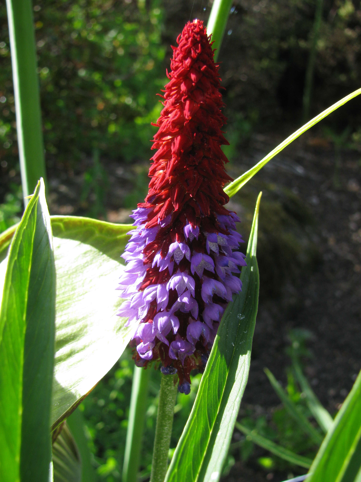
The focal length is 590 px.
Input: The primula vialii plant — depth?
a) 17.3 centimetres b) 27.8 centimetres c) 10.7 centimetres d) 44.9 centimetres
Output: a)
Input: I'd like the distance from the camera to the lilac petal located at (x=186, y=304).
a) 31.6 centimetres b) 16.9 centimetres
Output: b)
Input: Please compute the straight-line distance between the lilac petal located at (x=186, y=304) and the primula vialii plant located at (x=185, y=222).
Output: 2.4 centimetres
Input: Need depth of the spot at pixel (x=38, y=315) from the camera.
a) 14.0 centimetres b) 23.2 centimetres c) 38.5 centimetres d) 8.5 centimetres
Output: a)
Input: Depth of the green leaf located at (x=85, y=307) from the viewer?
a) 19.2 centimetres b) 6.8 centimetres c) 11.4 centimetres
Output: a)
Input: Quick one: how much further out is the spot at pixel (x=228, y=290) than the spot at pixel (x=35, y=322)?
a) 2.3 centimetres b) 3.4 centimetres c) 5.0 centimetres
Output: b)
